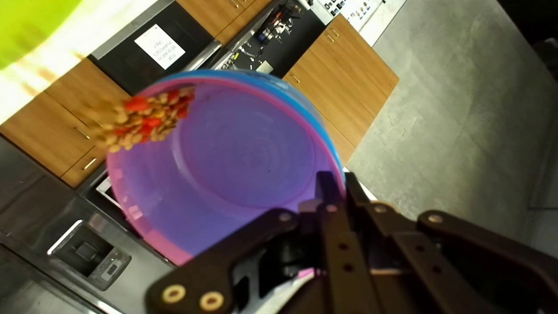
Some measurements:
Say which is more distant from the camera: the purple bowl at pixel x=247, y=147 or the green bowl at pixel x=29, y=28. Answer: the green bowl
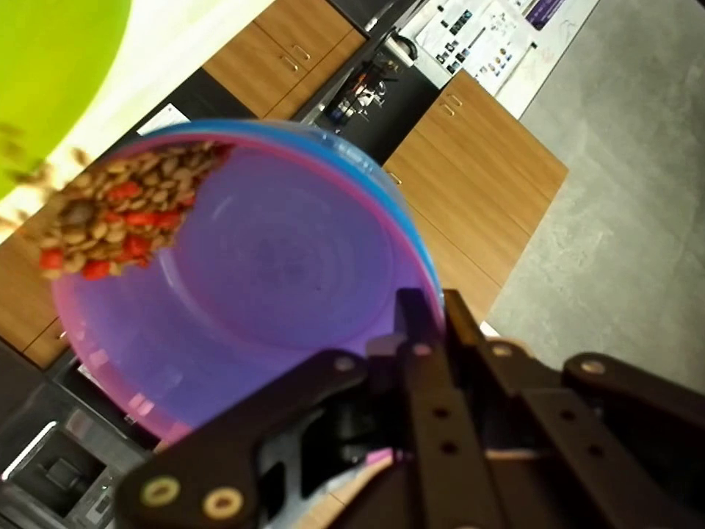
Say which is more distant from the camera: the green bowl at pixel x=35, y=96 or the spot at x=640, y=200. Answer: the spot at x=640, y=200
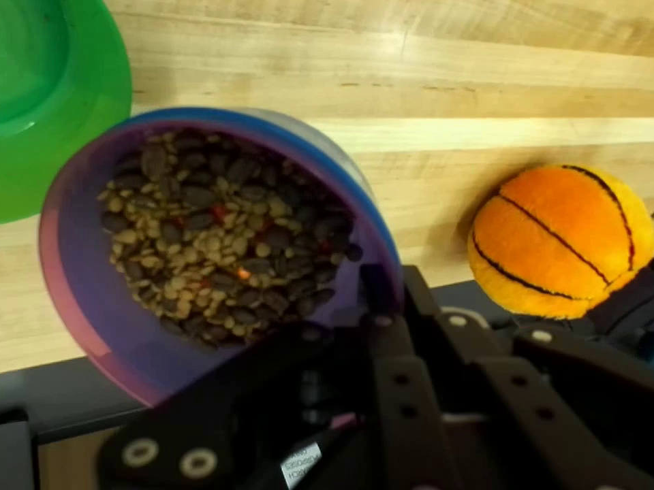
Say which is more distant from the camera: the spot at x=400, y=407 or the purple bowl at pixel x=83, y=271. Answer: the purple bowl at pixel x=83, y=271
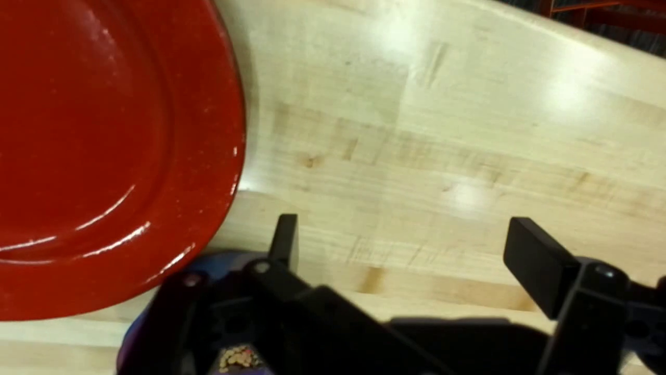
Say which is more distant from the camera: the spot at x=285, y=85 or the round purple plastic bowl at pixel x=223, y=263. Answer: the round purple plastic bowl at pixel x=223, y=263
